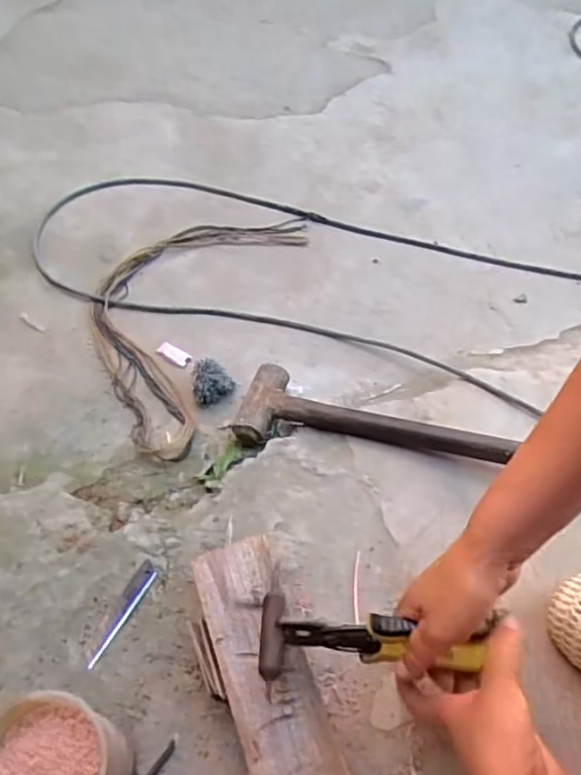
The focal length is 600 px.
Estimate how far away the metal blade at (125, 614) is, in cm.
56.3
